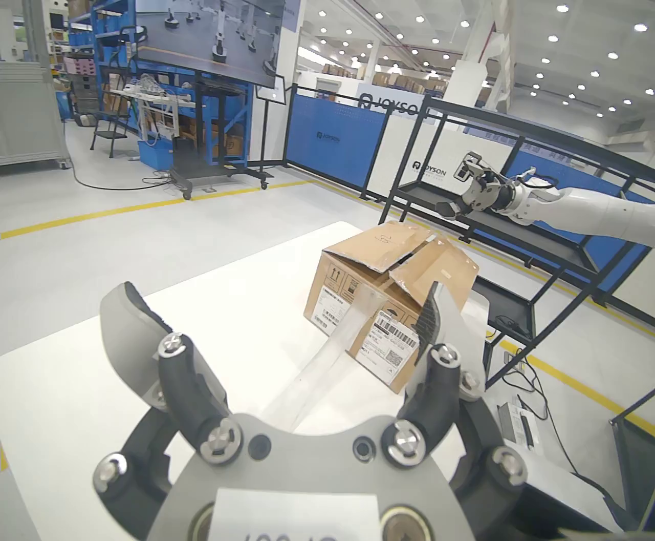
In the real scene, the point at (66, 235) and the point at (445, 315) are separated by 2.21 m, point to point.
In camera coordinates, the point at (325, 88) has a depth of 3.58 m.
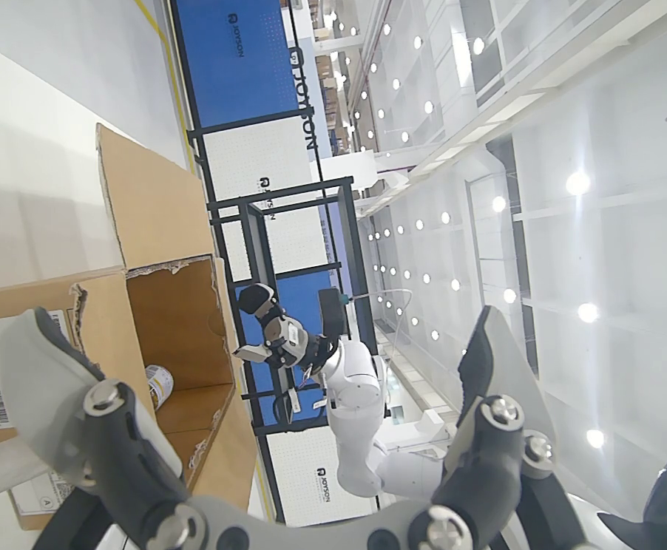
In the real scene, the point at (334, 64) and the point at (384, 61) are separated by 0.90 m, point to point.
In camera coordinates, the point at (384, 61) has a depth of 6.45 m.
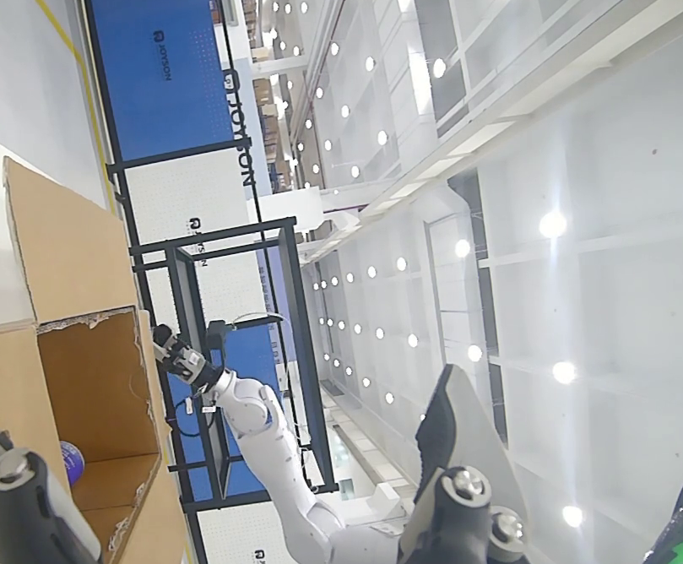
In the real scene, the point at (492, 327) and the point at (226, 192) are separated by 3.84 m, point to point.
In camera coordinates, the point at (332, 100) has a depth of 6.94 m.
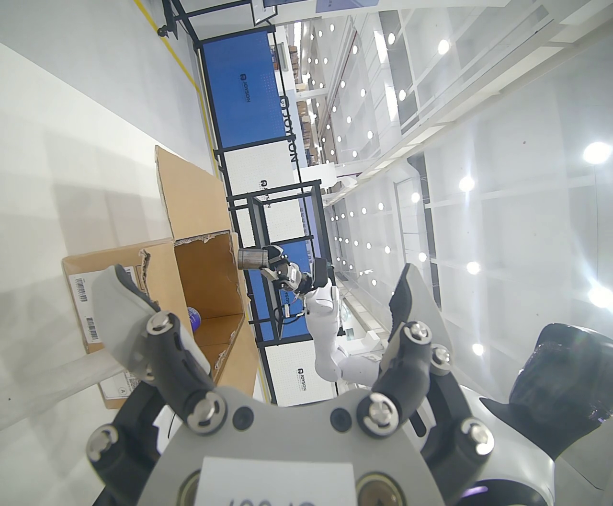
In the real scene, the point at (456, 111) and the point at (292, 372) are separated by 5.20 m, point to point.
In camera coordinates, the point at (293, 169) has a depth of 3.29 m.
